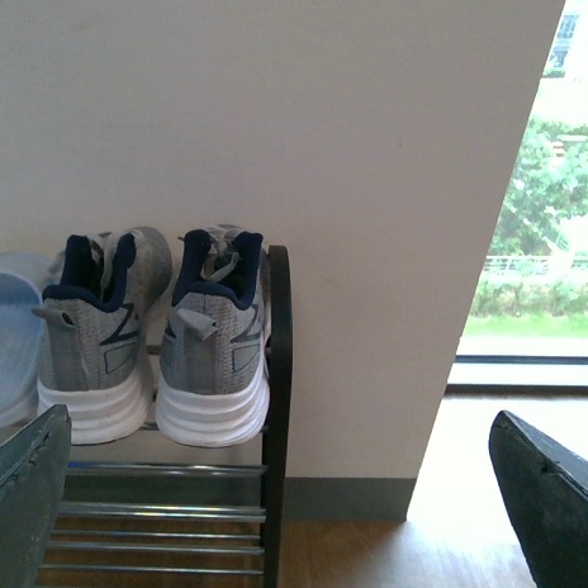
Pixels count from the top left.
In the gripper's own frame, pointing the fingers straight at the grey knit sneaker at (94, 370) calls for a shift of 11 centimeters left and 15 centimeters down.
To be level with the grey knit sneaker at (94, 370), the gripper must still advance 21 centimeters.
